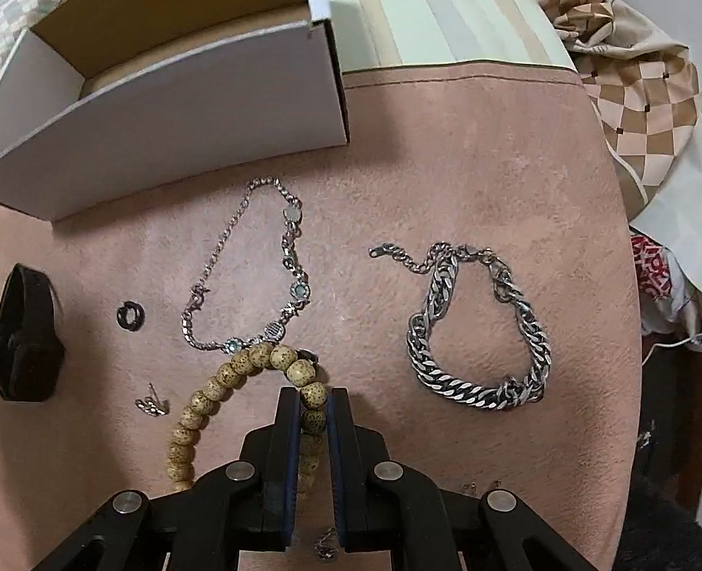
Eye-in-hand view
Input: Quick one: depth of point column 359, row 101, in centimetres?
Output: Somewhere near 16 centimetres.
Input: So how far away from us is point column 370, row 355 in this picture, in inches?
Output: Depth: 5 inches.
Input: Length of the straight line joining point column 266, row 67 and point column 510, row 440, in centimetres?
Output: Approximately 16 centimetres.
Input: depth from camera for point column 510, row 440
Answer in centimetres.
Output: About 12 centimetres.
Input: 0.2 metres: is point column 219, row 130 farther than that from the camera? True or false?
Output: false
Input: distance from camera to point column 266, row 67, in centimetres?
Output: It's about 10 centimetres away.
